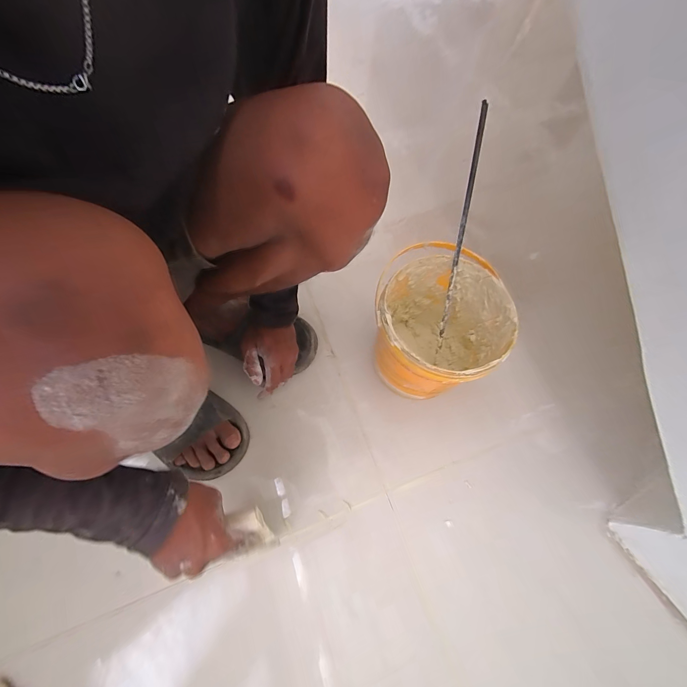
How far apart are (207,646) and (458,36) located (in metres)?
2.538

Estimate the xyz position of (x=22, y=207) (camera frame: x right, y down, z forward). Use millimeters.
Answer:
(-121, -51, 116)

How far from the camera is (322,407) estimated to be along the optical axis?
54.2cm

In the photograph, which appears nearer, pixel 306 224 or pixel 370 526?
pixel 306 224

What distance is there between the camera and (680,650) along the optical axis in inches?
15.95

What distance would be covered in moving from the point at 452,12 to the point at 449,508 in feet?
5.067

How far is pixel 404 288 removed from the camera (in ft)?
1.642

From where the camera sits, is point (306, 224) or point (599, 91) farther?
point (599, 91)

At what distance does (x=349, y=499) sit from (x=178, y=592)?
1.144 meters

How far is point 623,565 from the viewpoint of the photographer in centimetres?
44.8

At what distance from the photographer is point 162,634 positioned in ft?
3.317

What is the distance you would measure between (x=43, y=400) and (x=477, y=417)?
565mm

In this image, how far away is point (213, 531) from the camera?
0.321 metres

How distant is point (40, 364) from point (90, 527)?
26.3cm

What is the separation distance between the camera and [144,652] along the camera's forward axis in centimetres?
92.4

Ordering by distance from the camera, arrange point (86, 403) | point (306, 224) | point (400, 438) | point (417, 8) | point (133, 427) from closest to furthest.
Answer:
point (86, 403), point (133, 427), point (306, 224), point (400, 438), point (417, 8)

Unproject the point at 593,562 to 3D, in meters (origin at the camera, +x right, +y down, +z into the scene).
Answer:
(0.376, 0.329, 0.451)

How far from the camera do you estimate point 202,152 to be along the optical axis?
21.5 cm

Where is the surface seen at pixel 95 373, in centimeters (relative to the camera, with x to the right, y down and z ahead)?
(-9.0, 1.1, 11.2)

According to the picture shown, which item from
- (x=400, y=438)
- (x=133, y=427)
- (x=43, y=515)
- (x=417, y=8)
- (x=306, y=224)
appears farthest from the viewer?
(x=417, y=8)

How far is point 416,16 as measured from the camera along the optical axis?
3.566ft

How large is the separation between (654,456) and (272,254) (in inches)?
20.08

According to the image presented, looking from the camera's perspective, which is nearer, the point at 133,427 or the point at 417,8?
the point at 133,427
